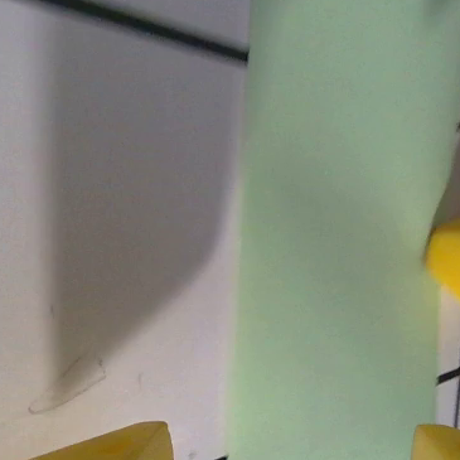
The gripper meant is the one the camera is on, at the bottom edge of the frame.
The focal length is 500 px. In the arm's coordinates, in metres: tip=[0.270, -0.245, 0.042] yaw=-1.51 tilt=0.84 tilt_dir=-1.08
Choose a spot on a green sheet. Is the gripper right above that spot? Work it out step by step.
Green sheet: at (362, 42)
Spot straight below the gripper: (188, 397)
Offset right in the picture ≈ 0.061 m
Offset up in the picture ≈ 0.090 m
Picture right, in the arm's axes = (cos(yaw), sin(yaw)) = (cos(-1.51), sin(-1.51)) = (0.061, -0.998)
Picture up, in the arm's axes = (-sin(yaw), cos(yaw)) = (0.998, 0.061)
Move = offset right * picture right + offset up * picture up = 0.061 * (0.061, -0.998) + 0.090 * (0.998, 0.061) = (0.094, -0.055) m
Goal = tip + move = (0.270, -0.245) + (0.094, -0.055) = (0.364, -0.300) m
Distance to move = sqrt(0.094^2 + (-0.055)^2) = 0.109 m
Lined up (within 0.02 m)? 0.109 >= 0.02, so no
